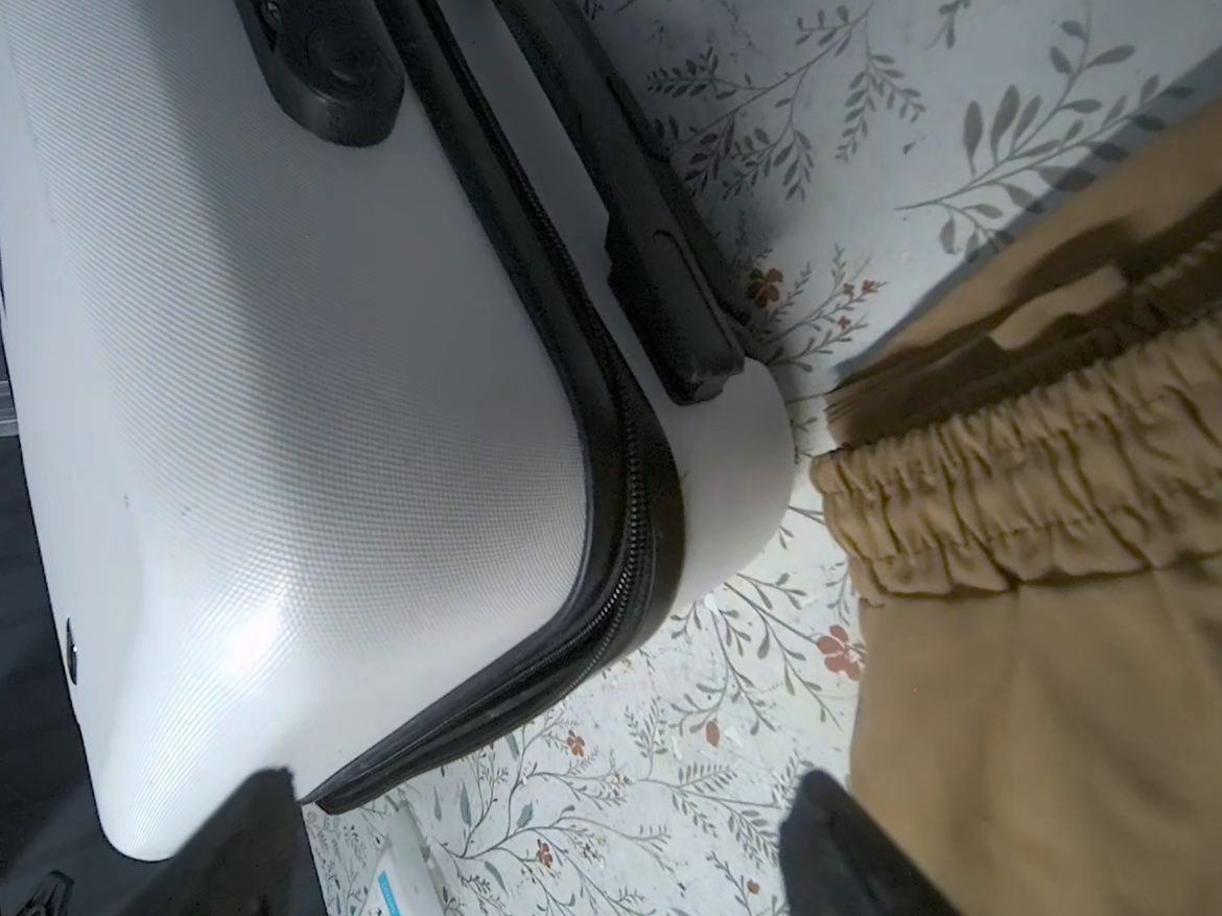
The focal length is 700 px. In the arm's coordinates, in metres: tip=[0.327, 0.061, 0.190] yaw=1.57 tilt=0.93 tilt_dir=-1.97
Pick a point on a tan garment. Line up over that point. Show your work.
Tan garment: at (1214, 558)
Spot straight below the gripper: (943, 569)
Gap right in the picture ≈ 0.048 m
Gap up in the picture ≈ 0.016 m
Picture right, in the arm's axes = (cos(yaw), sin(yaw)) = (cos(1.57), sin(1.57)) = (0.001, 1.000)
Picture up, in the arm's axes = (-sin(yaw), cos(yaw)) = (-1.000, 0.001)
Move = gap right · picture right + gap up · picture up = 0.048 · (0.001, 1.000) + 0.016 · (-1.000, 0.001) = (-0.016, 0.048) m
Target = tip + move = (0.327, 0.061) + (-0.016, 0.048) = (0.311, 0.109) m
Length of the move = √((-0.016)² + 0.048²) = 0.051 m
Already lined up (within 0.02 m)? 0.051 ≥ 0.02, so no
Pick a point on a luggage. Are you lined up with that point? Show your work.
Luggage: at (405, 436)
Spot straight below the gripper: (943, 569)
Gap right in the picture ≈ -0.063 m
Gap up in the picture ≈ 0.038 m
Picture right, in the arm's axes = (cos(yaw), sin(yaw)) = (cos(1.57), sin(1.57)) = (0.001, 1.000)
Picture up, in the arm's axes = (-sin(yaw), cos(yaw)) = (-1.000, 0.001)
Move = gap right · picture right + gap up · picture up = -0.063 · (0.001, 1.000) + 0.038 · (-1.000, 0.001) = (-0.038, -0.063) m
Target = tip + move = (0.327, 0.061) + (-0.038, -0.063) = (0.289, -0.002) m
Length of the move = √((-0.038)² + (-0.063)²) = 0.074 m
Lined up (within 0.02 m)? 0.074 ≥ 0.02, so no
